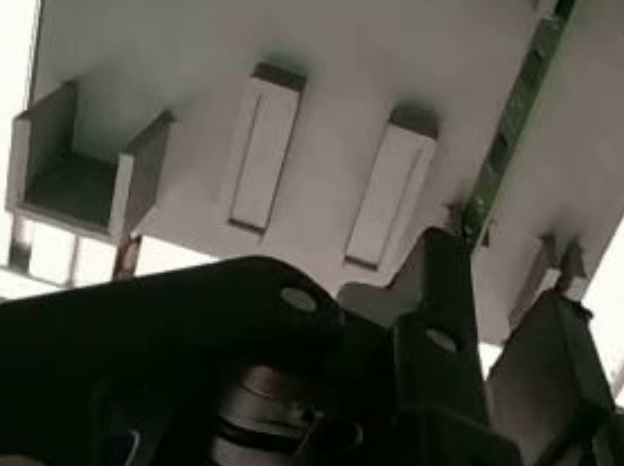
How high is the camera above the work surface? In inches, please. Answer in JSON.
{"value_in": 11.9}
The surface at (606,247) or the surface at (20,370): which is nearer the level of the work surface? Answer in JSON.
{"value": "surface at (606,247)"}
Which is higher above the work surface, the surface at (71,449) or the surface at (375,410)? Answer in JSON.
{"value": "surface at (71,449)"}
